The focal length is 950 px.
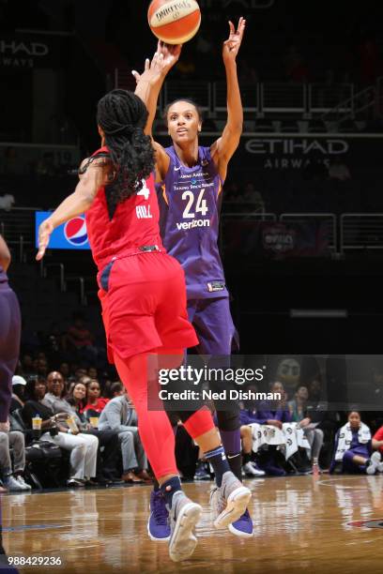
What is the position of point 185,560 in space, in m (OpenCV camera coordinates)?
(-0.03, 1.40, 4.86)

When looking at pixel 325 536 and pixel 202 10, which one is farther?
pixel 202 10

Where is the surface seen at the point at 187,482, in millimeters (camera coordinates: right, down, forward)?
(-53, 2442, 11828)

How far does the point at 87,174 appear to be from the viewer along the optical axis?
4477 mm

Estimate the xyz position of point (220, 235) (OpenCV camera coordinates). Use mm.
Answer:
(532, -951, 17625)

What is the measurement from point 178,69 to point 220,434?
16523mm

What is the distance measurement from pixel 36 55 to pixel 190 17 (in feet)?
58.9

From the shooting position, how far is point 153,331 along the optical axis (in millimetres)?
4523

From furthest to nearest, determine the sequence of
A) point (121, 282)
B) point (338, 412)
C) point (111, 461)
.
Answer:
point (338, 412), point (111, 461), point (121, 282)

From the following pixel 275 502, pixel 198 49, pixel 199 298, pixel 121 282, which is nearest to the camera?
pixel 121 282

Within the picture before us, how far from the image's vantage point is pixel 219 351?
18.6 feet

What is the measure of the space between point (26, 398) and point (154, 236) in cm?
745

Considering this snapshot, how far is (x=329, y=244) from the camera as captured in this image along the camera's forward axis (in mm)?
18391

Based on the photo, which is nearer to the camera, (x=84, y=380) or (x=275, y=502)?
(x=275, y=502)

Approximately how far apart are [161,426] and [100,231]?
102 centimetres

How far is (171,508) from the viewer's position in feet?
14.3

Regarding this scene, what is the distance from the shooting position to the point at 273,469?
13375 millimetres

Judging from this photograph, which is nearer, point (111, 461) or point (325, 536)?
point (325, 536)

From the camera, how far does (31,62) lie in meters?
22.7

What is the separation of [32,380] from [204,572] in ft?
24.9

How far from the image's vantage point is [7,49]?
22.3m

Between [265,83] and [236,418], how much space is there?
15339 mm

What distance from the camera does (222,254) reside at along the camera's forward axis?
17.6 meters
